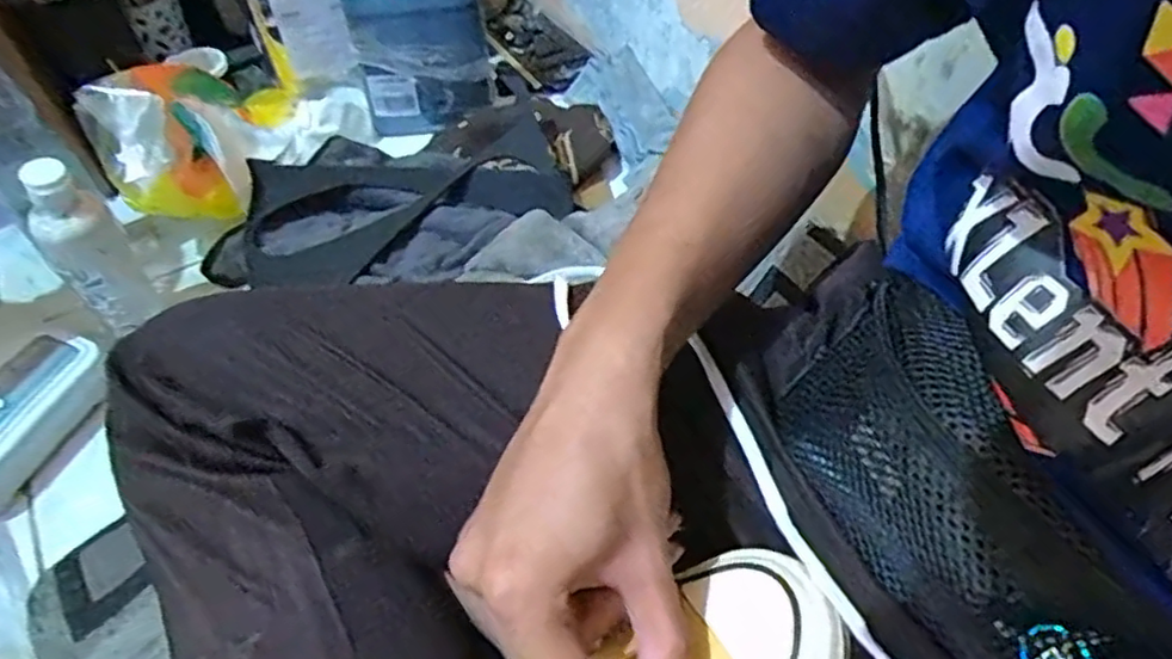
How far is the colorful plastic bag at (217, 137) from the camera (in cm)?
69.1
